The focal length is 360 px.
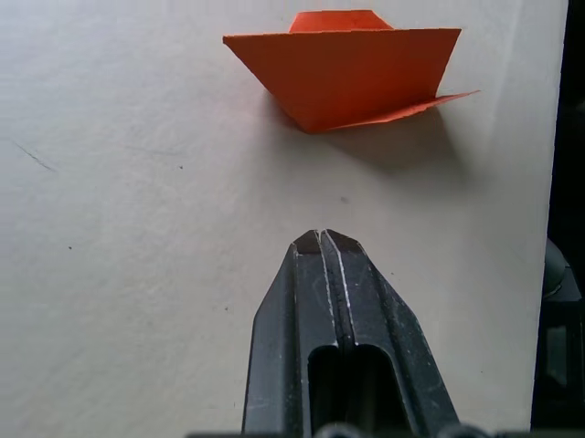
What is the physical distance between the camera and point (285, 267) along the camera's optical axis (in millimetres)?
78

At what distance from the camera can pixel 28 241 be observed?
0.107 meters

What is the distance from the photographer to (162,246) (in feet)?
0.383

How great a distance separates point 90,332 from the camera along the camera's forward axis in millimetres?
99

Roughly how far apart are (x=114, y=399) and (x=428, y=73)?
17.0 centimetres

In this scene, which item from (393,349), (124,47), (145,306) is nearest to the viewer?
(393,349)

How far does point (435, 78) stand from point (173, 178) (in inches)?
4.88

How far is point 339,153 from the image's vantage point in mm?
153

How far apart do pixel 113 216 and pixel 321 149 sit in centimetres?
8.4

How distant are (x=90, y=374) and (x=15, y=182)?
0.067 m

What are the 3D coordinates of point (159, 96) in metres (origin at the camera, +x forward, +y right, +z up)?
(0.150, -0.056, 0.051)

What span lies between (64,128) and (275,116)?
0.269 feet

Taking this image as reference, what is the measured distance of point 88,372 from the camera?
95 mm

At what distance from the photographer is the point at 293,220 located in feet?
0.435

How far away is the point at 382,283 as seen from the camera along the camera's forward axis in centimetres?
7.1

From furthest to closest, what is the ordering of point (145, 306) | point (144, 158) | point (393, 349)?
point (144, 158), point (145, 306), point (393, 349)

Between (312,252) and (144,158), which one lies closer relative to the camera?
(312,252)

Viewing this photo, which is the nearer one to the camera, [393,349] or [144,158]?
[393,349]

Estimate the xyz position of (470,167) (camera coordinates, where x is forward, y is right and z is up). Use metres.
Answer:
(0.168, 0.083, 0.024)

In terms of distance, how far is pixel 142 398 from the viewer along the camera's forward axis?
0.314 feet

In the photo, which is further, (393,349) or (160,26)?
(160,26)

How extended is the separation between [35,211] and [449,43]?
172mm

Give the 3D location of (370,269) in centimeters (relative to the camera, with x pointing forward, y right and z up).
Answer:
(7.3, 1.6, -1.0)
